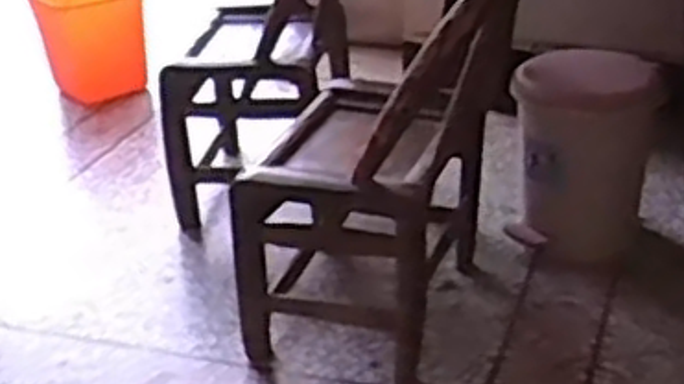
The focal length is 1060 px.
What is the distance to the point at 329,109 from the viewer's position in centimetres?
180.6

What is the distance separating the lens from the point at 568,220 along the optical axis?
5.929 ft

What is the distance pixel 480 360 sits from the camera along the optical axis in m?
1.591

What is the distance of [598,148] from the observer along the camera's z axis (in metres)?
1.809

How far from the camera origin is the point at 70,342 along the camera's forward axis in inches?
68.32

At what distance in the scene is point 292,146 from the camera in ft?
5.695

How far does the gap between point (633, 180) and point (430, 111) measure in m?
0.440

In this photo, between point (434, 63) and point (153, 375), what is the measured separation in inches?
25.80

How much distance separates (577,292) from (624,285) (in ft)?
0.272

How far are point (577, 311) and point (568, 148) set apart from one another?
0.280 metres

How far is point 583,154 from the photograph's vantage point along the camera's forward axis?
5.870ft

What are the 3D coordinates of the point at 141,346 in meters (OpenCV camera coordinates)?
(-0.316, 0.246, 1.707)

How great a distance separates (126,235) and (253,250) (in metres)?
0.746

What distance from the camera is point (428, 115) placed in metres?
1.649

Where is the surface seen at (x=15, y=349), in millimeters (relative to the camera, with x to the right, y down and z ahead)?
(-515, 253, 1729)

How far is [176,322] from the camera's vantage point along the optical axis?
1.746 m

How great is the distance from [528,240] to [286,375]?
52.0cm

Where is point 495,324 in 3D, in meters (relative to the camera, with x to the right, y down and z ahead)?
(0.243, 0.208, 1.653)
